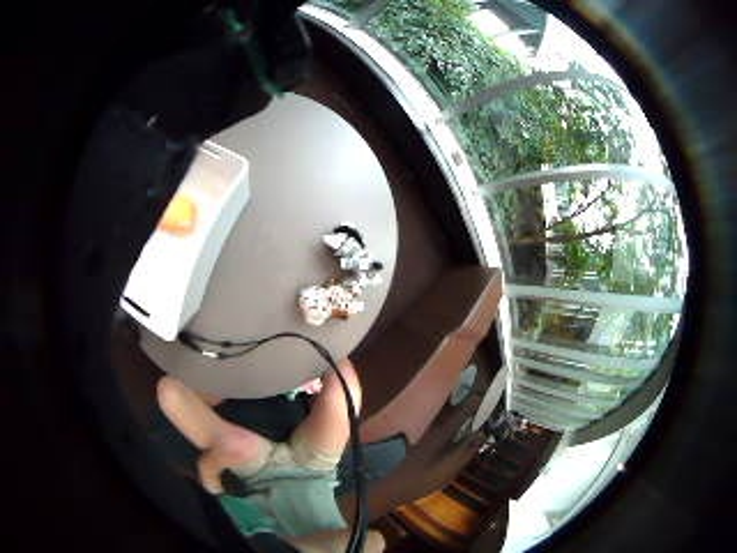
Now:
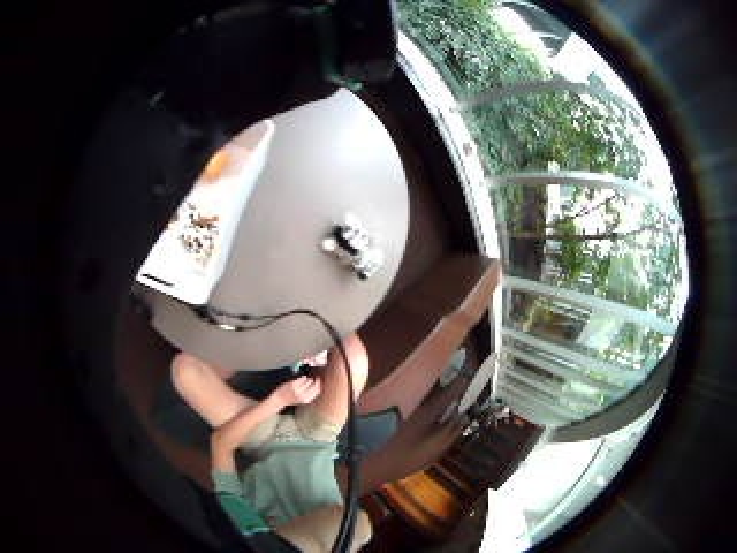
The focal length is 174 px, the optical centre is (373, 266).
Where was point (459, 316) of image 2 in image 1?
[463, 333]
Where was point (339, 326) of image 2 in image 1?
[330, 352]
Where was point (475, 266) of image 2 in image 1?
[476, 279]
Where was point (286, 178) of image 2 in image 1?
[267, 201]
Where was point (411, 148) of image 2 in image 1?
[401, 167]
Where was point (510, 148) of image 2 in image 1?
[501, 155]
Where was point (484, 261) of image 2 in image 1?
[486, 272]
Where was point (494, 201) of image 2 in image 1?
[489, 209]
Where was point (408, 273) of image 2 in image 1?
[407, 292]
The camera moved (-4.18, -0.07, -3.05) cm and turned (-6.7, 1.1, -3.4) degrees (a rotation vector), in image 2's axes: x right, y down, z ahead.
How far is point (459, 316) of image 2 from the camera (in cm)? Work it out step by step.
In image 1: (463, 333)
Lens distortion: too large to triangulate
Depth by eye ≈ 96.4 cm
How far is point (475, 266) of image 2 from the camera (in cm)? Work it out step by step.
In image 1: (476, 279)
Lens distortion: too large to triangulate
Depth by eye ≈ 112.2 cm
